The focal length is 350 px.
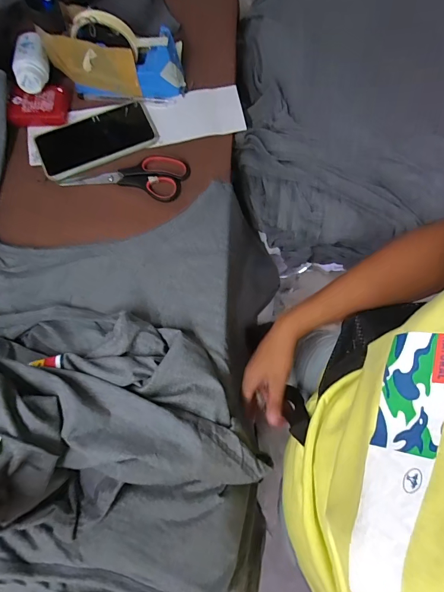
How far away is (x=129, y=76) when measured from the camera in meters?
0.508

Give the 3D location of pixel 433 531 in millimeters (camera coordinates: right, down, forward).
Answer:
(95, 106, 159)

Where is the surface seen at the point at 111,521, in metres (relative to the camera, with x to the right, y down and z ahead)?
(-0.120, 0.245, 0.384)

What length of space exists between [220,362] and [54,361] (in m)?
0.193

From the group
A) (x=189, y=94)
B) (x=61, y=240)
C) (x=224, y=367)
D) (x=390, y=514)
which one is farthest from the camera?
(x=189, y=94)

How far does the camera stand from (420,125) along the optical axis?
58.0cm

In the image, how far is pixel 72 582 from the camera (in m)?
0.365

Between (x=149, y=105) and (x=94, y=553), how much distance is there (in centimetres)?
58.4

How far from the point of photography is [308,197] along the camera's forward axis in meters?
0.543

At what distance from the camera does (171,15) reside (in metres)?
0.572

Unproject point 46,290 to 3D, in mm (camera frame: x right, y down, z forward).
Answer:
(-230, -7, 463)

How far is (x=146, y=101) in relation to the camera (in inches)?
21.00

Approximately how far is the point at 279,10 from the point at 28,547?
86.3 centimetres

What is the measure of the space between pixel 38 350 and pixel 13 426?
12.2 cm

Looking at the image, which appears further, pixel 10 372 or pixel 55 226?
pixel 55 226

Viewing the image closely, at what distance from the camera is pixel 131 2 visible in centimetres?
53.5

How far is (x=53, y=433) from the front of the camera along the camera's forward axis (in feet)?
1.203

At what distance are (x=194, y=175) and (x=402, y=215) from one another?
1.021 ft

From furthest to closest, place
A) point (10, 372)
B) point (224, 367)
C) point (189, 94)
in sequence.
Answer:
point (189, 94) → point (224, 367) → point (10, 372)

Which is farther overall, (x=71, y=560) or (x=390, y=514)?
(x=71, y=560)

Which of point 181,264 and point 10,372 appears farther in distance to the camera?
point 181,264

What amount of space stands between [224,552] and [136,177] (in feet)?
1.583

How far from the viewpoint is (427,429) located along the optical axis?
19.7cm
